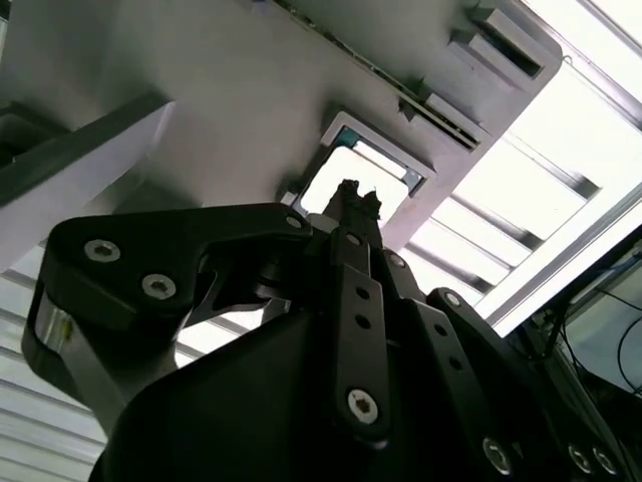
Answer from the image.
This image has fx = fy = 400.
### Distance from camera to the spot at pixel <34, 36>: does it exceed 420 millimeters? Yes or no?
no

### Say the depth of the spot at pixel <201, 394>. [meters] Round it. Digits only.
0.06

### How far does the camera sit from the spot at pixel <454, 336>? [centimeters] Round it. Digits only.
9

